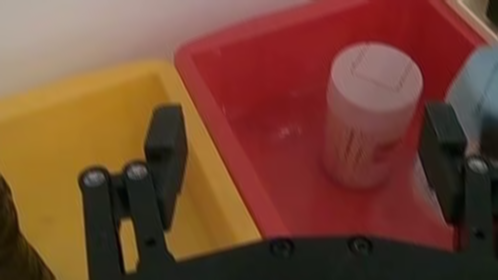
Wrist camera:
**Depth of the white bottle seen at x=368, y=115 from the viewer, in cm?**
29.7

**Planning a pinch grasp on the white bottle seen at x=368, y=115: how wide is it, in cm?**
4.8

